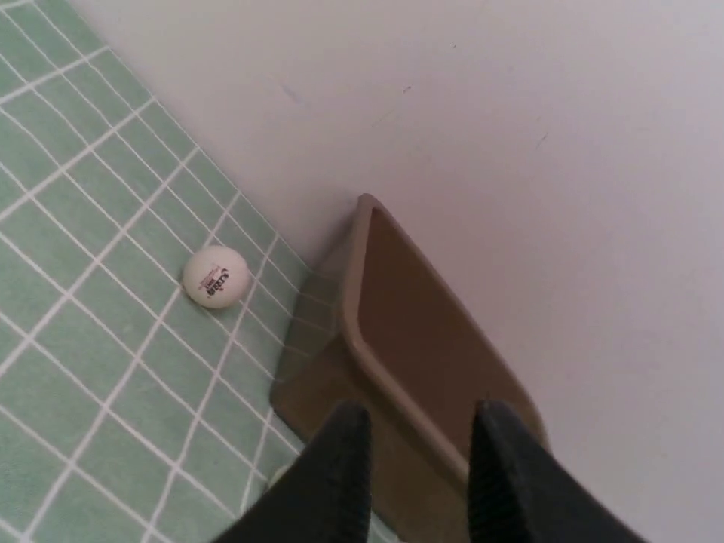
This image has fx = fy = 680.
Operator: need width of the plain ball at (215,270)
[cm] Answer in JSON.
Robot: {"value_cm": 3.9}
